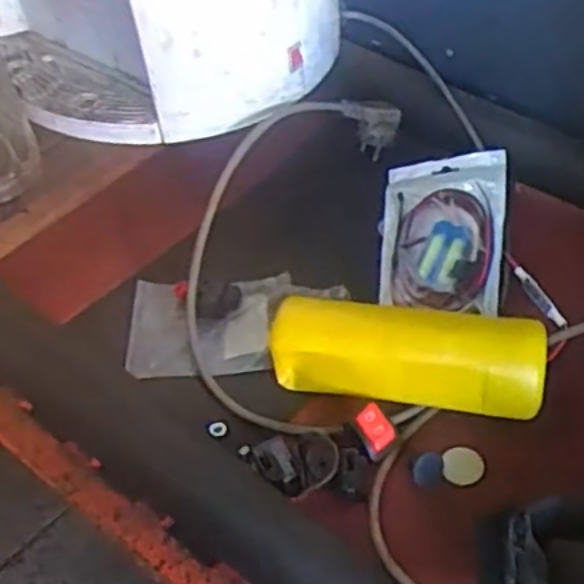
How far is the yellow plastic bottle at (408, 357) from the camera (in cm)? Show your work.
Endpoints: (268, 343), (546, 371)
Actual span ~ 17.7 cm
Apparent span = sqrt((546 - 268)**2 + (371 - 343)**2) = 279 px
Focal length ~ 780 px
Depth = focal length * actual span / apparent span = 780 * 17.7 / 279 = 49.5 cm
